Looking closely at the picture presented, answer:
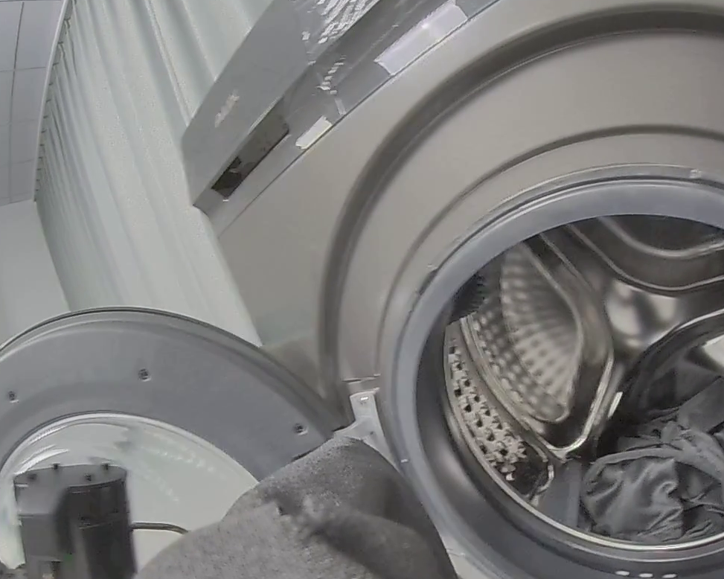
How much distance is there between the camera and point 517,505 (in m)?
0.319

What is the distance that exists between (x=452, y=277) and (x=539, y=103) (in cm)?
10.6

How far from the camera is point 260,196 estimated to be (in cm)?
31.3

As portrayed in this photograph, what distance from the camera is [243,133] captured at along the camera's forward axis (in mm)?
291

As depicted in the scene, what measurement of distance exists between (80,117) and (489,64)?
259.9cm

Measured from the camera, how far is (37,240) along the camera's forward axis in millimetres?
3072

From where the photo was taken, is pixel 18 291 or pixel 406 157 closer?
pixel 406 157

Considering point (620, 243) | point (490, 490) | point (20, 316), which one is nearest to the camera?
point (490, 490)

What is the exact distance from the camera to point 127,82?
141.8cm

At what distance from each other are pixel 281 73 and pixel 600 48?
0.645 feet

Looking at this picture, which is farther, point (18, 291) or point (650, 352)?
point (18, 291)

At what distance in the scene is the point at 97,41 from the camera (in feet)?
5.061

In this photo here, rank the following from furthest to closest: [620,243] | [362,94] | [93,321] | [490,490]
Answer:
[620,243] > [490,490] > [93,321] > [362,94]

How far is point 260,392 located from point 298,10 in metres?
0.276

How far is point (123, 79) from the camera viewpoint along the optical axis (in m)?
1.423

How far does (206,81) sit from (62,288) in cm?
321.1

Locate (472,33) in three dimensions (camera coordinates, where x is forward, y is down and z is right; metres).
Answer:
(0.173, -0.128, 0.056)

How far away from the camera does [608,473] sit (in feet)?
1.136

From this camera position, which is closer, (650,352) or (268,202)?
(268,202)

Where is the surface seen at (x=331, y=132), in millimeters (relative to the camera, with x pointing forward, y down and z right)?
(246, -103, -19)

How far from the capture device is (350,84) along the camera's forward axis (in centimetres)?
22.4

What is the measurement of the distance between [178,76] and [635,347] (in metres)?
1.467

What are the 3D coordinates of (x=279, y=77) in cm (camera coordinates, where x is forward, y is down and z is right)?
(25.3, -15.1, -5.6)
